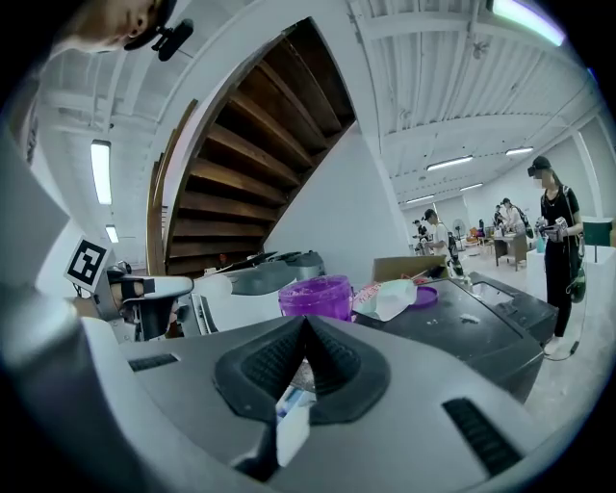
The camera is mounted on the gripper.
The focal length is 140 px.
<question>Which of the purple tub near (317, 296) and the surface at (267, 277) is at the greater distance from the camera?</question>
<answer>The surface at (267, 277)</answer>
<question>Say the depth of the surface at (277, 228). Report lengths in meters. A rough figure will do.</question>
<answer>1.92 m</answer>
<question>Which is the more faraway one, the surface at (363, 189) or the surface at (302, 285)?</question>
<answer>The surface at (363, 189)</answer>
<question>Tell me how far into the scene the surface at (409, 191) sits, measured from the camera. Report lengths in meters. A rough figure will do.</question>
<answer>3.51 m</answer>
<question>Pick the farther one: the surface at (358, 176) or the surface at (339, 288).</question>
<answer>The surface at (358, 176)</answer>
